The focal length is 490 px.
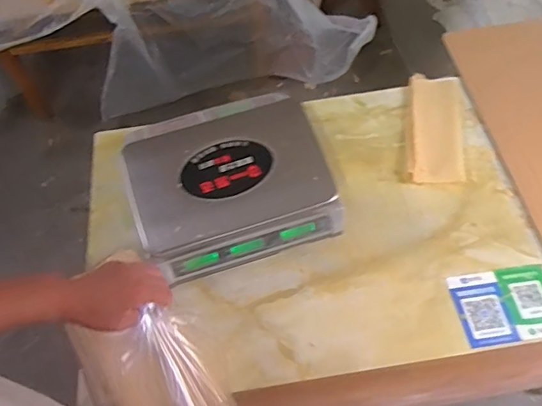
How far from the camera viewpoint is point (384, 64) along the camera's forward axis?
6.758 ft

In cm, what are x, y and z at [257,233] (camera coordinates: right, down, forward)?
(-2.2, 5.0, 78.6)

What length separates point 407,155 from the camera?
0.946m

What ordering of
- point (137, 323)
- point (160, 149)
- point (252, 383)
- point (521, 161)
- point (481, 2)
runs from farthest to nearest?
point (481, 2), point (521, 161), point (160, 149), point (252, 383), point (137, 323)

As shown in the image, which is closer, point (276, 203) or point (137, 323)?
point (137, 323)

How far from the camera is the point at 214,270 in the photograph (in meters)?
0.811

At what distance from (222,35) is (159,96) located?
0.375 meters

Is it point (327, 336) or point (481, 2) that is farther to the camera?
point (481, 2)

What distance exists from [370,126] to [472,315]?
411 mm

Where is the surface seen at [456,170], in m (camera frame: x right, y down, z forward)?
(0.350, -0.062, 0.922)

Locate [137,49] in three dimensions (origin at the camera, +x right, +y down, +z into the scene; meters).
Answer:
(-0.465, -0.536, 1.702)

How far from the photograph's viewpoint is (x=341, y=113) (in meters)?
1.006

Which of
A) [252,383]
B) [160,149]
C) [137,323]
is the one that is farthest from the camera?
[160,149]

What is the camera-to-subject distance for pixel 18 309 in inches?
20.67

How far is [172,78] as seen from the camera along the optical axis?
187.1 cm

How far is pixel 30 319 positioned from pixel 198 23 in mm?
1342

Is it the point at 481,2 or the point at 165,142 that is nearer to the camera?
the point at 165,142

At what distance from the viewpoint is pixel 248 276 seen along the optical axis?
2.728 feet

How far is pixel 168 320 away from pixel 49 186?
4.801 ft

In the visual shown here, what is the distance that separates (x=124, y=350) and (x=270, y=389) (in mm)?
251

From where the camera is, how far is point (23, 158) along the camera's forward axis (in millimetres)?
1966

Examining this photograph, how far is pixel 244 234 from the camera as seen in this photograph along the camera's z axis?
0.778 m

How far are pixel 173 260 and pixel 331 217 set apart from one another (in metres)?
0.265
